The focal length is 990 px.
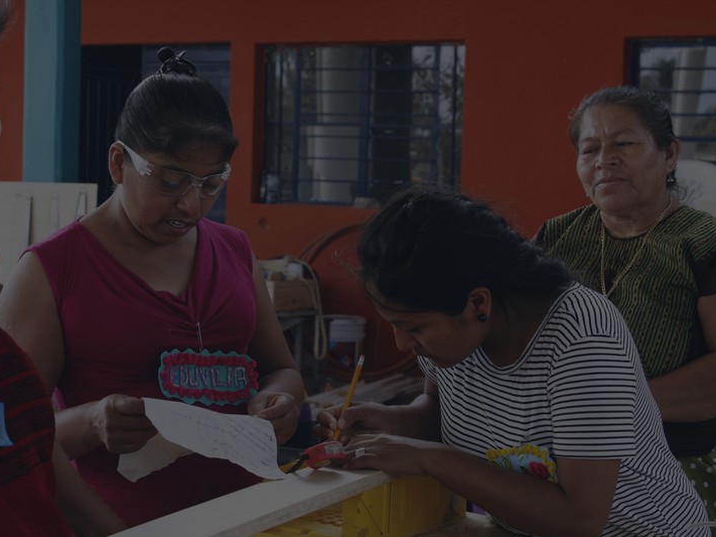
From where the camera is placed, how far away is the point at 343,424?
2131 mm

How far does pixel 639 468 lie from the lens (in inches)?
72.4

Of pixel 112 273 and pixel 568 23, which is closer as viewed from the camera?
pixel 112 273

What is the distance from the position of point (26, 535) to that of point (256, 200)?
287 inches

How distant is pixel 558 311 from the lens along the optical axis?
186 cm

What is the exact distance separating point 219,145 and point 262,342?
0.51 meters

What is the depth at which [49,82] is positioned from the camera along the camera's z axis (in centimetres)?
593

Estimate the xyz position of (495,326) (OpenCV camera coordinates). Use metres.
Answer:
(0.26, 0.11, 1.90)

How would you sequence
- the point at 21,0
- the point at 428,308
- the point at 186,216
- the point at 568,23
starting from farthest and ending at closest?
1. the point at 21,0
2. the point at 568,23
3. the point at 186,216
4. the point at 428,308

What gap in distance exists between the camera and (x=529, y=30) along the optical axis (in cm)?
761

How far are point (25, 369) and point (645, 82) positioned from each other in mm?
6730

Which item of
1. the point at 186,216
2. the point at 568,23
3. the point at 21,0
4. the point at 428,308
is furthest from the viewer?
the point at 21,0

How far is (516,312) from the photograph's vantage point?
1.90m

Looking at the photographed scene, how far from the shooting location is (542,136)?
300 inches

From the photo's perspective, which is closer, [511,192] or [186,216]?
[186,216]

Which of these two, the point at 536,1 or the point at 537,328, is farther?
the point at 536,1

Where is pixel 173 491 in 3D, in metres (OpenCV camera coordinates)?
(-0.39, 0.48, 2.12)

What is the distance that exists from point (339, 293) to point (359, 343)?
0.48 meters

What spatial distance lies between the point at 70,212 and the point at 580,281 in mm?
3793

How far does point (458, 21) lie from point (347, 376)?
2.99 metres

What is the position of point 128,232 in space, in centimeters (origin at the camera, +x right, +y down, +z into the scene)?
(-51, -8, 219)

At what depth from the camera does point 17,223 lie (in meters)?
5.61

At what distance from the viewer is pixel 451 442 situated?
208 centimetres
